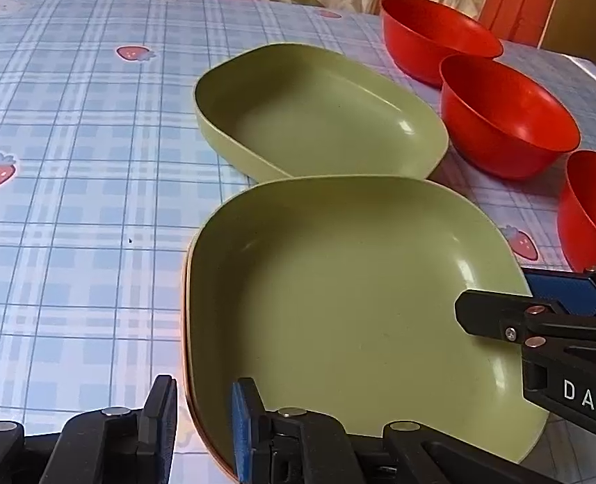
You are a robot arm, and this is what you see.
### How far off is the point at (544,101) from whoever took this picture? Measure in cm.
38.6 cm

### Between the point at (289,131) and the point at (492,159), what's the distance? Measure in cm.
14.4 cm

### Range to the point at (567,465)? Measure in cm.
22.2 cm

